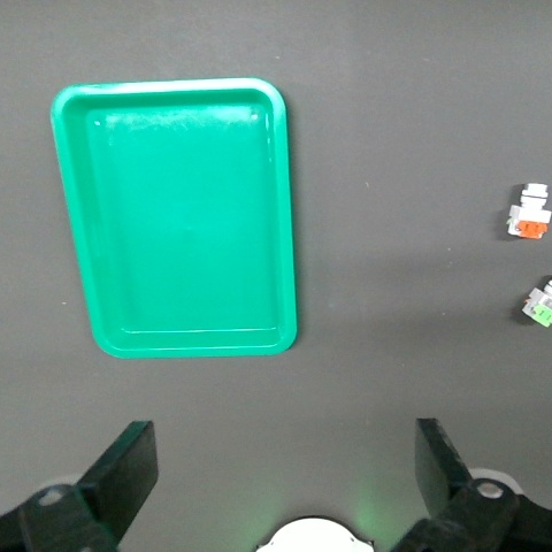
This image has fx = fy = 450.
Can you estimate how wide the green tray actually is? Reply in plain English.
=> Something like 266 mm.
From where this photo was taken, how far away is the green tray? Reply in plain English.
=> Looks like 553 mm.
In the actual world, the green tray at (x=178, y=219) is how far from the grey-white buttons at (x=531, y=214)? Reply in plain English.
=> Roughly 425 mm.
